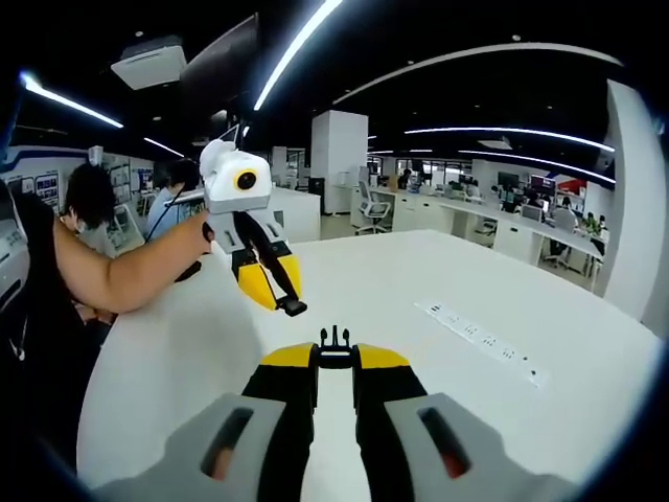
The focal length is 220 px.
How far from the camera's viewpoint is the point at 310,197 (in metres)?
2.11

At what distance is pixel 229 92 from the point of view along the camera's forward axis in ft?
9.77

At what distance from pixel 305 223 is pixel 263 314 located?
1859 mm

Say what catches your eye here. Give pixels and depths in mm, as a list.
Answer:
- white power strip (481, 340): 273 mm

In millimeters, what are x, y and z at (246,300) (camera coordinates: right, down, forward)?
(-166, 97, 387)

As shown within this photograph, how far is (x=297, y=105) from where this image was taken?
159.67 inches

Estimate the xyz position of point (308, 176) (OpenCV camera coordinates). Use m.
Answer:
(-0.622, -1.836, 5.296)

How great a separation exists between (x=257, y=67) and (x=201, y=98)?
157.5 centimetres

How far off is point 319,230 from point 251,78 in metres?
2.92

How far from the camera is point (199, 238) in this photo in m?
0.25

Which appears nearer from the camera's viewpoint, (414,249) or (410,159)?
(414,249)

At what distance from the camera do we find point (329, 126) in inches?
170.28

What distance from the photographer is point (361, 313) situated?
0.37 metres

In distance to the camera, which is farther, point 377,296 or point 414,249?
point 414,249

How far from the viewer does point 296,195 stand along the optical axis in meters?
2.19

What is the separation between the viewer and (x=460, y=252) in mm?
685

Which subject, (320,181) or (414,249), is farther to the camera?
(320,181)

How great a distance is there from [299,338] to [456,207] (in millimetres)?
2429
